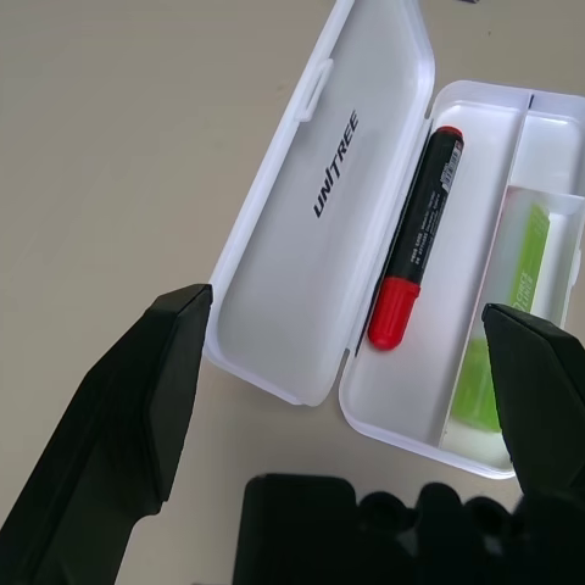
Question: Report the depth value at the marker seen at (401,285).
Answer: About 22.8 centimeters.

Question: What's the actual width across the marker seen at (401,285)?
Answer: About 1.7 centimeters.

